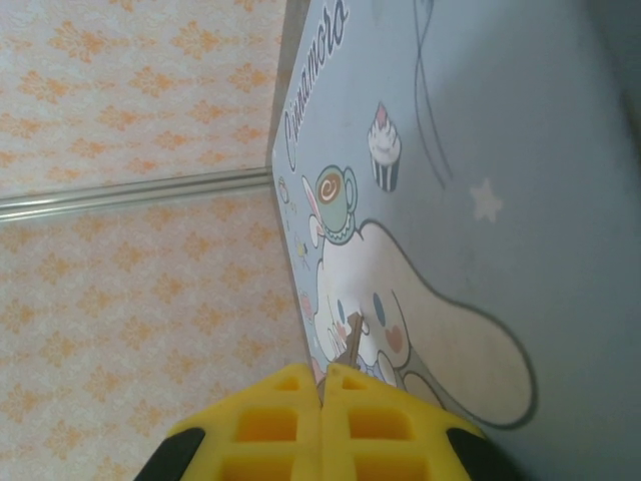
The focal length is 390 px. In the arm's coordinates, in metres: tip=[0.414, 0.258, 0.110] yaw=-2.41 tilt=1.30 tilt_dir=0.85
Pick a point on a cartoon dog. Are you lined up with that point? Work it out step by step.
Cartoon dog: pixel (420, 302)
Going straight down, the gripper lands at: (415, 363)
Error right in the image ≈ -0.004 m
Error up in the image ≈ 0.017 m
Image right, in the arm's axes = (cos(yaw), sin(yaw)) = (cos(-2.41), sin(-2.41)) = (-0.744, -0.668)
Image up, in the arm's axes = (-sin(yaw), cos(yaw)) = (0.668, -0.744)
Move = error right * image right + error up * image up = -0.004 * (-0.744, -0.668) + 0.017 * (0.668, -0.744) = (0.014, -0.010) m
Target = tip + move = (0.414, 0.258) + (0.014, -0.010) = (0.428, 0.248) m
Distance to move = sqrt(0.014^2 + (-0.010)^2) = 0.017 m
Lined up (within 0.02 m)? 0.017 < 0.02, so yes
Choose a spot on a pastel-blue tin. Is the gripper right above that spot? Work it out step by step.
Pastel-blue tin: pixel (521, 121)
Going straight down, the gripper lands at: (415, 363)
Error right in the image ≈ 0.010 m
Error up in the image ≈ 0.064 m
Image right, in the arm's axes = (cos(yaw), sin(yaw)) = (cos(-2.41), sin(-2.41)) = (-0.744, -0.668)
Image up, in the arm's axes = (-sin(yaw), cos(yaw)) = (0.668, -0.744)
Move = error right * image right + error up * image up = 0.010 * (-0.744, -0.668) + 0.064 * (0.668, -0.744) = (0.035, -0.054) m
Target = tip + move = (0.414, 0.258) + (0.035, -0.054) = (0.449, 0.204) m
Distance to move = sqrt(0.035^2 + (-0.054)^2) = 0.064 m
Lined up (within 0.02 m)? 0.064 >= 0.02, so no
